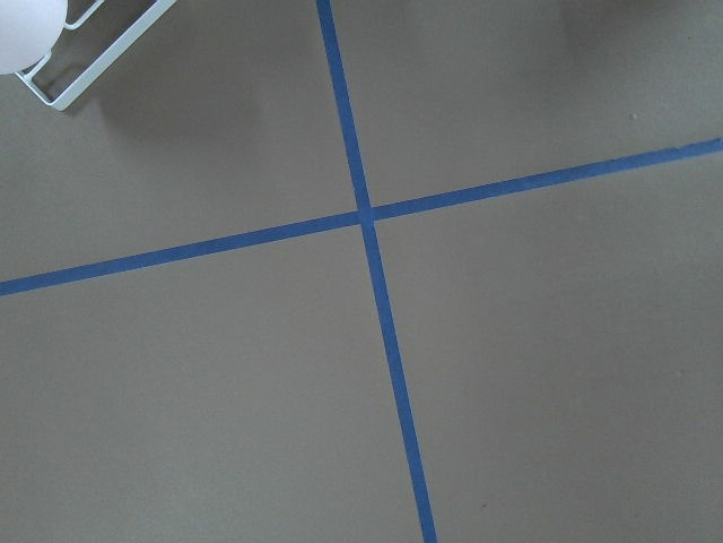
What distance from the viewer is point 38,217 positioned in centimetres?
39.0

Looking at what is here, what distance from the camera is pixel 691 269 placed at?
387 mm

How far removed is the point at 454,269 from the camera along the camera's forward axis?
38.9 cm

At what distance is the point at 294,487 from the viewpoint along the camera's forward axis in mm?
394

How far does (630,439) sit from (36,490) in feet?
1.47

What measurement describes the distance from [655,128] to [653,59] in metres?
0.05

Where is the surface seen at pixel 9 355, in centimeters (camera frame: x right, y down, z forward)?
(-26.4, 6.1, 39.2)

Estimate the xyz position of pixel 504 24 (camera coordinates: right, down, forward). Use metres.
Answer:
(0.104, -0.183, 0.383)

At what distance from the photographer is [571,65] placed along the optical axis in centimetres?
38.4

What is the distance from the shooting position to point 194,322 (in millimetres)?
391

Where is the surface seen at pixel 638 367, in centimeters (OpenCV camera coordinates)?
(20.5, 6.9, 39.0)

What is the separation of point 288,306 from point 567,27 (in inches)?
11.36

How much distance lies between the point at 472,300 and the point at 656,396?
0.15 meters

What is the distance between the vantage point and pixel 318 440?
393mm

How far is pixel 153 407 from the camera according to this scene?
39.3cm

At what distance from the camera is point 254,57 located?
38.5cm

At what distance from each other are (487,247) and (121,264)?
27.1 centimetres

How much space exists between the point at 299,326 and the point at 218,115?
0.17 m
